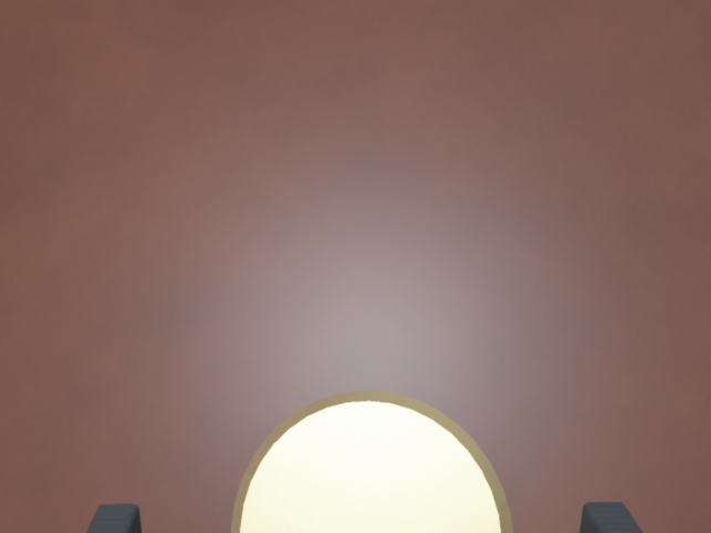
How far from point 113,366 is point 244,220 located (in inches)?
3.06

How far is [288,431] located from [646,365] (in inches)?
5.05

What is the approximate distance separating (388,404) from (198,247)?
108mm

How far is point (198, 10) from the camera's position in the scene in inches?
11.84

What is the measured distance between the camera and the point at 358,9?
293mm

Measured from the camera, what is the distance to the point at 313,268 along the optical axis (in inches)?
10.16

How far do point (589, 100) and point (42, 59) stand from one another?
0.801 feet

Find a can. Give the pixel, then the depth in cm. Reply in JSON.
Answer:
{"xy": [370, 472], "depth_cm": 20.0}

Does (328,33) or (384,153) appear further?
(328,33)

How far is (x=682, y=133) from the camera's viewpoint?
0.26 meters

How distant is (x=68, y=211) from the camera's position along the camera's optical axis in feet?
0.90

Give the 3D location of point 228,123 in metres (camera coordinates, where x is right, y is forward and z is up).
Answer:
(-0.055, 0.281, 0.062)

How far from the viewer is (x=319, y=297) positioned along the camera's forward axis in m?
0.25

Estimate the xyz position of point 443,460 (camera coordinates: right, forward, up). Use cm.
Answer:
(2.6, 19.9, -5.8)

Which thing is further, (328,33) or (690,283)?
(328,33)

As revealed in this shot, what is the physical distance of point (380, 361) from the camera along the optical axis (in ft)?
0.80

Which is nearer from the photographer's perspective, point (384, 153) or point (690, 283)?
point (690, 283)

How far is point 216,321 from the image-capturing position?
0.26 metres
